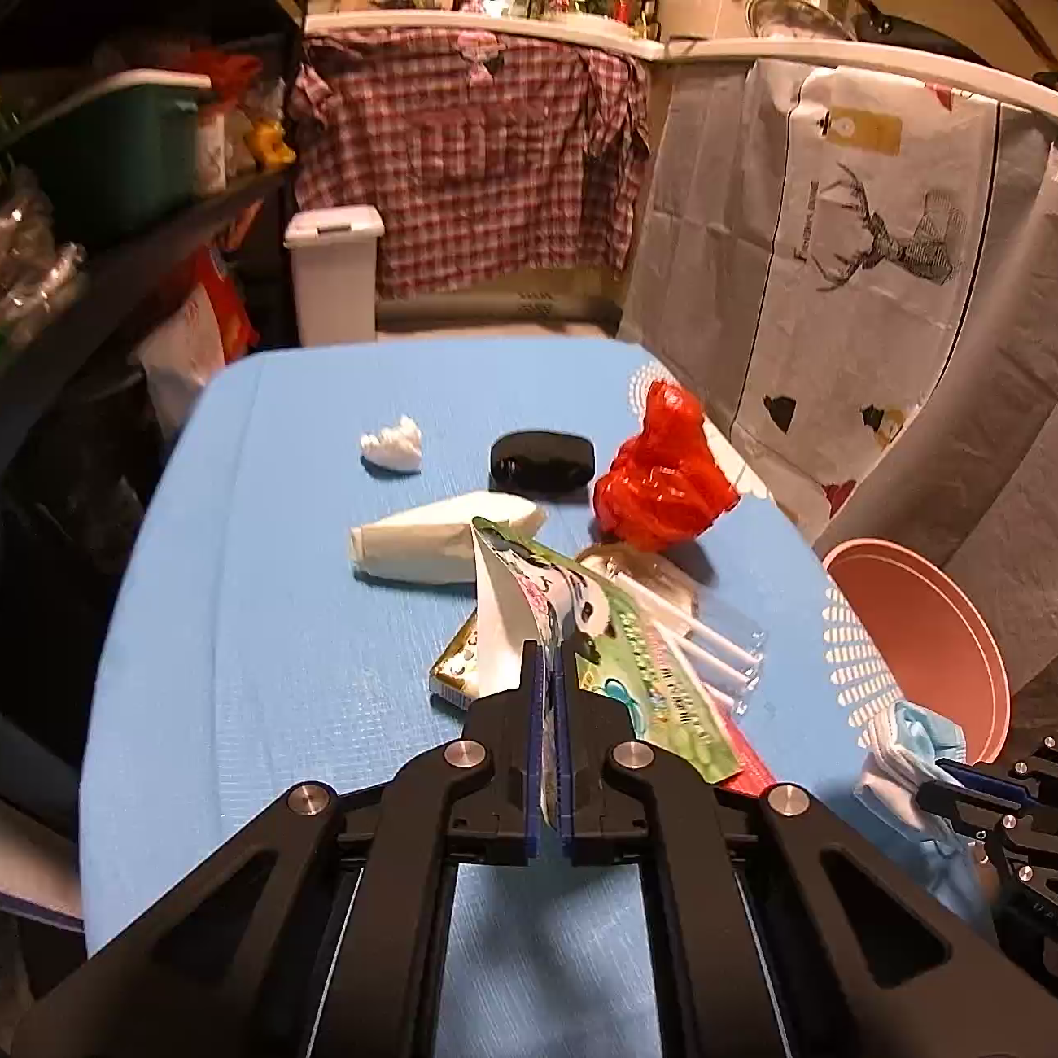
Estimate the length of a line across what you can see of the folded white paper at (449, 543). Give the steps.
True size ≈ 10.9 cm
Edge pixels: (354, 569), (546, 517)
Apparent size = sqrt((546 - 354)^2 + (569 - 517)^2) = 199 px
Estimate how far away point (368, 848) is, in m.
0.062
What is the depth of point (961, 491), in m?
0.414
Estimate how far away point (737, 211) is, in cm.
67.4
